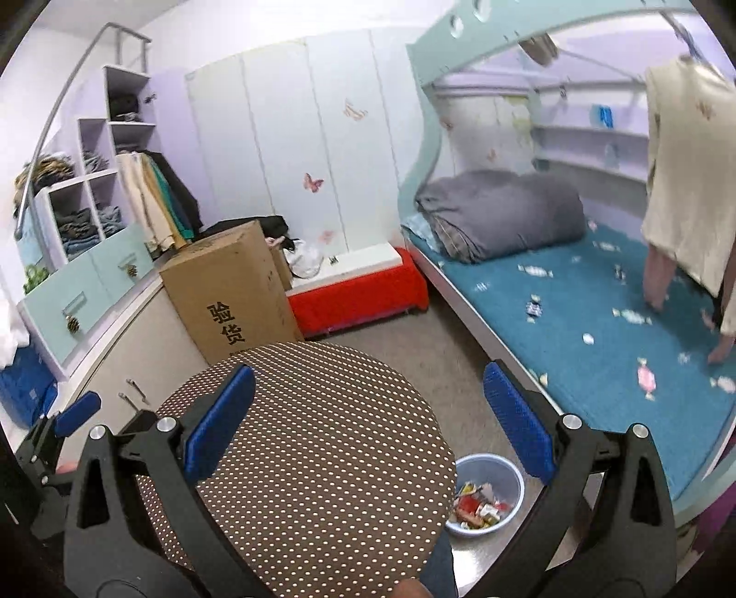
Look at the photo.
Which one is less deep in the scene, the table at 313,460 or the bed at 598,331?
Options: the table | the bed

the table

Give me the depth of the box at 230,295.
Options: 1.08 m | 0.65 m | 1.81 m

1.08 m

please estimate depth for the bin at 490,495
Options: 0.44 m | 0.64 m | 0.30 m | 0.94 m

0.64 m

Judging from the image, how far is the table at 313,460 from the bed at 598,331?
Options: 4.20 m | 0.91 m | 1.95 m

0.91 m

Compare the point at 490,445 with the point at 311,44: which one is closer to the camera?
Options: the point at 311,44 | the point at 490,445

the point at 490,445

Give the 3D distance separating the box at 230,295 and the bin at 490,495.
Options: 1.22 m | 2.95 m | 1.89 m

1.22 m

